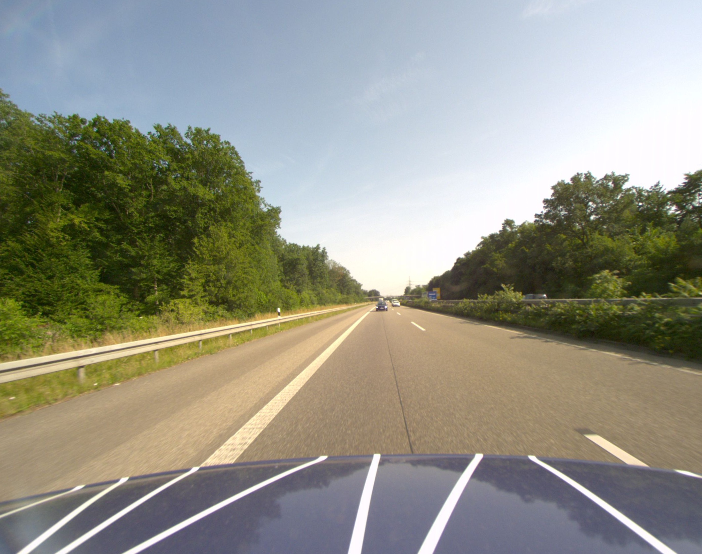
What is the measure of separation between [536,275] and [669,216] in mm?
22033

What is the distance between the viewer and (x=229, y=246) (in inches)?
1336

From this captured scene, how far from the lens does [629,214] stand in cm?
5629

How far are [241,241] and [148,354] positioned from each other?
95.4 ft

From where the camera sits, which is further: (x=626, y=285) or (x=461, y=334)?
(x=461, y=334)

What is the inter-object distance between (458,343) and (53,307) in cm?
3731

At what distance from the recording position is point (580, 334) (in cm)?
945

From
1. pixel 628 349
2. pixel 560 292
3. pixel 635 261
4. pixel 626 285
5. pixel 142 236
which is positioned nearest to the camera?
pixel 628 349

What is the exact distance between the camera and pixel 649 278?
3112cm

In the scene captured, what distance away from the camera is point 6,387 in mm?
5091

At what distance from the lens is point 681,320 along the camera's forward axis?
7.35 m

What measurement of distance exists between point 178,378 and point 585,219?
59756 mm

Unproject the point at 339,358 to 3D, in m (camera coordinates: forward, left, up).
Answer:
(8.91, 0.31, -2.45)

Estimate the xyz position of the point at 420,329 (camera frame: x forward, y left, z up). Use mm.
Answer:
(16207, -3933, -2951)

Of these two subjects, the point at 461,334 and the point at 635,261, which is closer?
the point at 461,334

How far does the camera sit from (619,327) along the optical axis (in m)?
8.19

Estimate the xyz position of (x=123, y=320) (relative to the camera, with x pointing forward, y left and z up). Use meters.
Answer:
(23.62, 16.52, -3.32)

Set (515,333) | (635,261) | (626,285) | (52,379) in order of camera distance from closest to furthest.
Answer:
(52,379) → (626,285) → (515,333) → (635,261)

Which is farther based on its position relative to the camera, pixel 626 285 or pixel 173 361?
pixel 626 285

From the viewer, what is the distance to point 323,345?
11611 mm

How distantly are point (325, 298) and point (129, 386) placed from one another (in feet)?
241

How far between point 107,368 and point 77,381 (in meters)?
0.63

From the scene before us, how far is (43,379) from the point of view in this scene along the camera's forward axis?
5.60 m
